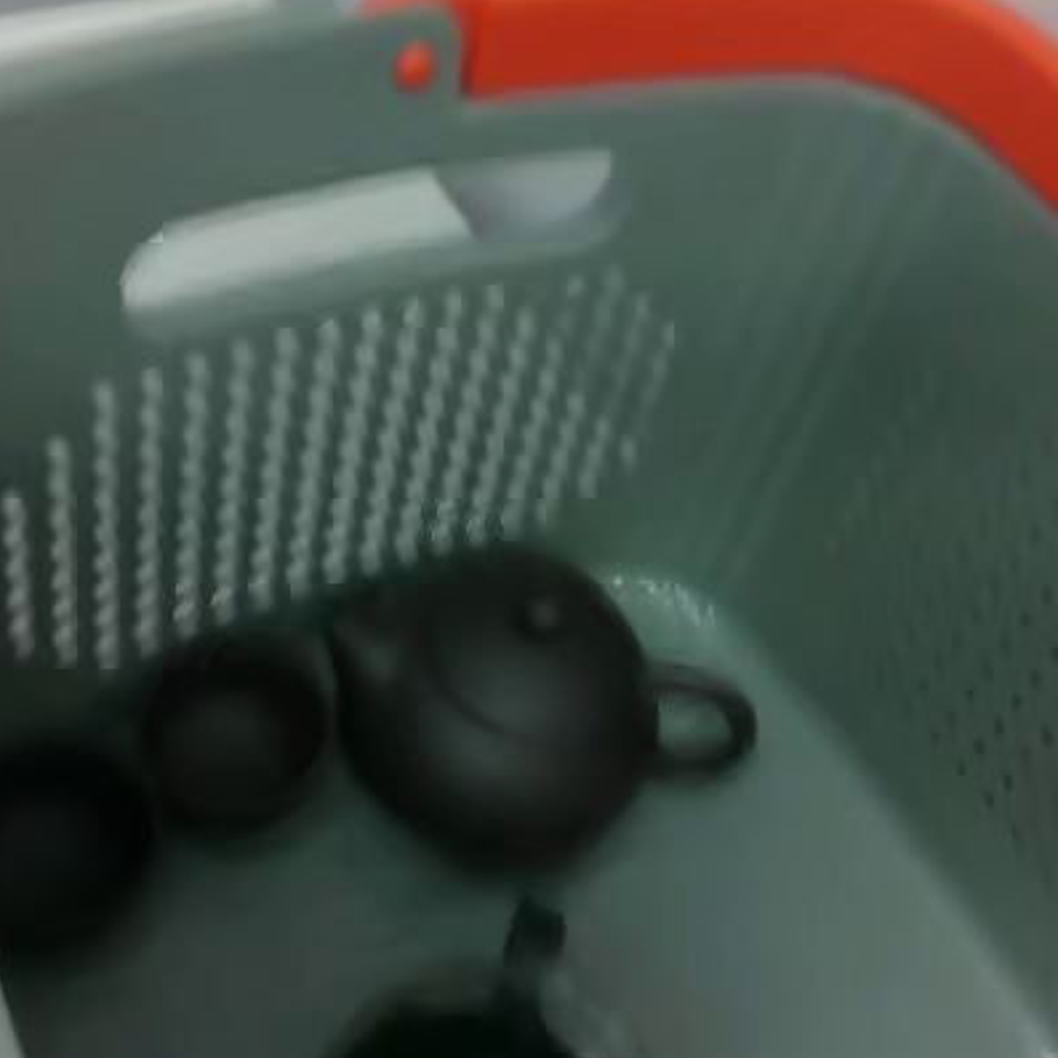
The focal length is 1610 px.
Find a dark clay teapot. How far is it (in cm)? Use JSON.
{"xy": [499, 694], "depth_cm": 35.5}
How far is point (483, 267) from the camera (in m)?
0.338
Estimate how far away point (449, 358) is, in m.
0.352
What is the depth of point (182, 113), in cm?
27.3
